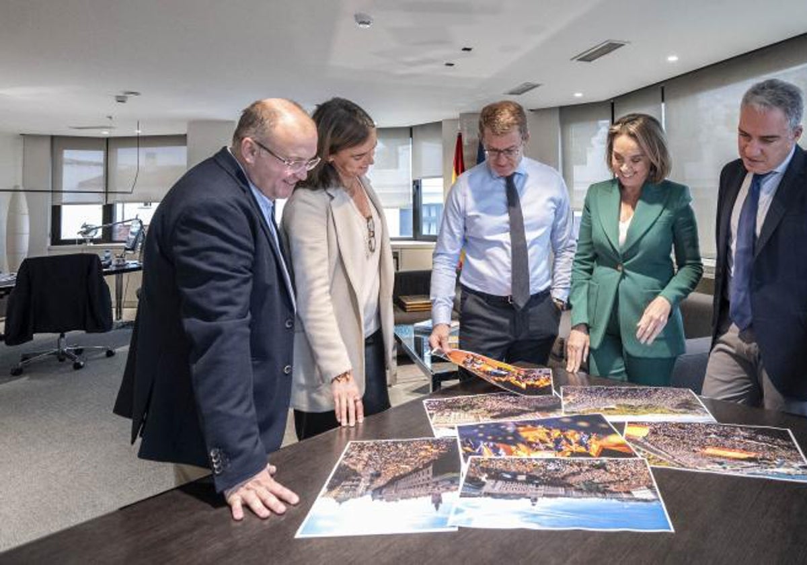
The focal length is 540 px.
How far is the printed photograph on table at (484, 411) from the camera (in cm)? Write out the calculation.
Endpoints: (427, 418), (562, 406)
Physical size ≈ 30.0 cm
Size in the image = √((562 − 427)² + (418 − 406)²) = 136 px
Distance = focal length × physical size ÷ size in the image = 540 × 30.0 ÷ 136 = 119.1 cm
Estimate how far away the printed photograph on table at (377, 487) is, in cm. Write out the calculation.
Endpoints: (295, 535), (456, 528)
Physical size ≈ 24.8 cm
Size in the image = √((456 − 295)² + (535 − 528)²) = 161 px
Distance = focal length × physical size ÷ size in the image = 540 × 24.8 ÷ 161 = 83.2 cm
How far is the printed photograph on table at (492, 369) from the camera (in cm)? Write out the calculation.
Endpoints: (444, 356), (553, 378)
Physical size ≈ 28.1 cm
Size in the image = √((553 − 444)² + (378 − 356)²) = 111 px
Distance = focal length × physical size ÷ size in the image = 540 × 28.1 ÷ 111 = 136.7 cm
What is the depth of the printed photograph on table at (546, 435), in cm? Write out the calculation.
Endpoints: (458, 445), (624, 439)
Physical size ≈ 31.2 cm
Size in the image = √((624 − 458)² + (445 − 439)²) = 166 px
Distance = focal length × physical size ÷ size in the image = 540 × 31.2 ÷ 166 = 101.5 cm
